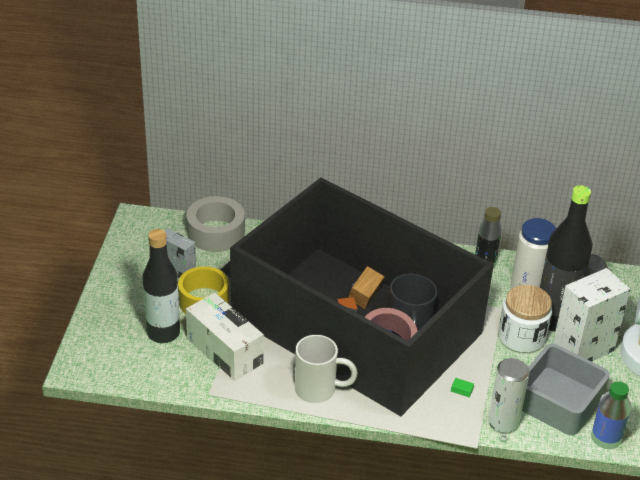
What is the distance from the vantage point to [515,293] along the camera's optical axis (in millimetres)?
2276

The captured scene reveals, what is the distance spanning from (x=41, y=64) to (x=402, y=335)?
8.611 ft

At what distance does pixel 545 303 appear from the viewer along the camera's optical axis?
2.259 metres

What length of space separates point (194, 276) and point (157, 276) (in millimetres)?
189

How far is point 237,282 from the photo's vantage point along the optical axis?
226.9 cm

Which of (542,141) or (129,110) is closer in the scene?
(542,141)

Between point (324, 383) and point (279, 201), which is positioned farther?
point (279, 201)

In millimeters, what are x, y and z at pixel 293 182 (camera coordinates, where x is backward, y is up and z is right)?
(-2801, 126, -58)

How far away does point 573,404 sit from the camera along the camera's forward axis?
220.4 cm

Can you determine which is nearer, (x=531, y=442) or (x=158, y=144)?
(x=531, y=442)

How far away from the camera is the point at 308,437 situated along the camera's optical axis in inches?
127.50

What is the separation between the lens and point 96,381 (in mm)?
2210

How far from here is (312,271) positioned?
2436 mm

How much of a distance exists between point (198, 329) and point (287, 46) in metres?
0.659

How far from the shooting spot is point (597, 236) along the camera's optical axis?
2.775 metres

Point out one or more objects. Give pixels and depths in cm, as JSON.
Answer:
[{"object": "block", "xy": [462, 387], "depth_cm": 220.7}]

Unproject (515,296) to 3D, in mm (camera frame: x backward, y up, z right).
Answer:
(-2270, -101, 348)

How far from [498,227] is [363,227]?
0.844 feet
